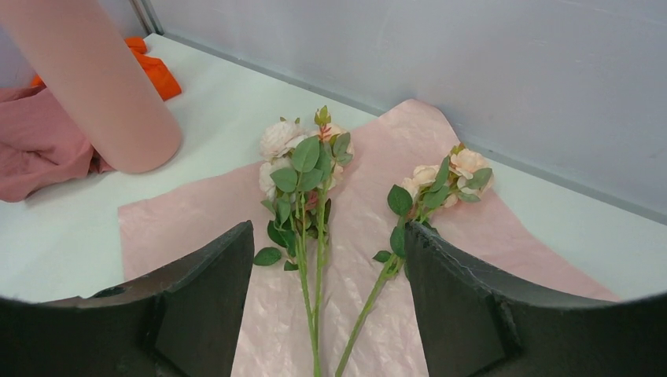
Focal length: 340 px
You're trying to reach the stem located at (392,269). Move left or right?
The stem located at (392,269)? right.
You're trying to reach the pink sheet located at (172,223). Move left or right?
The pink sheet located at (172,223)? left.
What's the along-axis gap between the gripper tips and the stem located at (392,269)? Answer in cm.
Still 12 centimeters.
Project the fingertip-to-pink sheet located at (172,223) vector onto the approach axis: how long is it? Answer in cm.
I'd say 19 centimeters.
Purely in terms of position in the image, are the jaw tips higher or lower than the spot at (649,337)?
In the image, the jaw tips appear higher than the spot at (649,337).
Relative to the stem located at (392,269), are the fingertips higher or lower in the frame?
In the frame, the fingertips appear higher than the stem located at (392,269).
